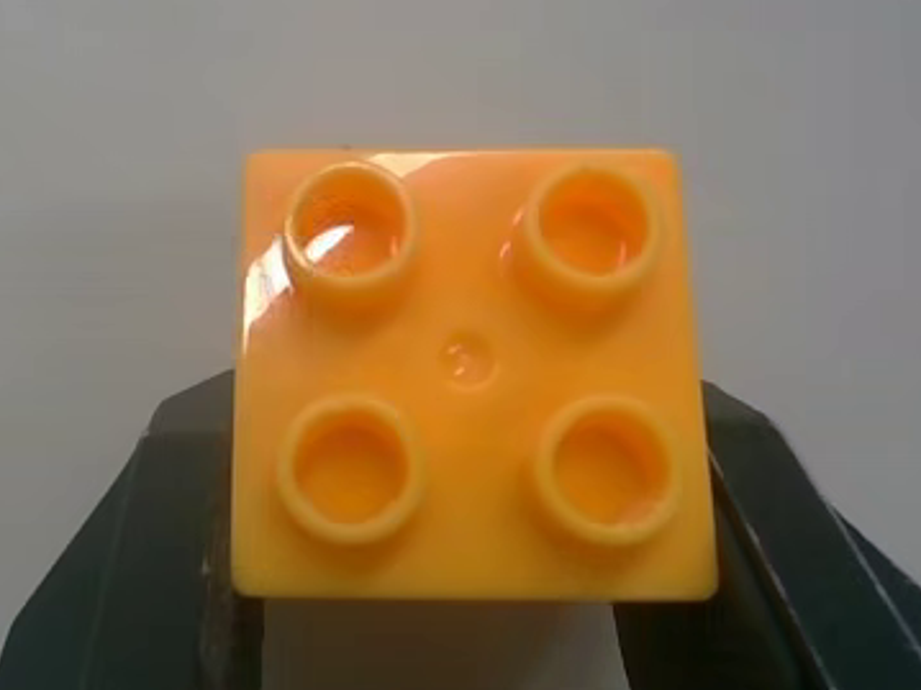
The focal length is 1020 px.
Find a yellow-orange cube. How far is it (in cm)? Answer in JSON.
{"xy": [470, 421], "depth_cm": 7.3}
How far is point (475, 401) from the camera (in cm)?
7.3
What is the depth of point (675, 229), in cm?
7.6
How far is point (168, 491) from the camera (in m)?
0.076
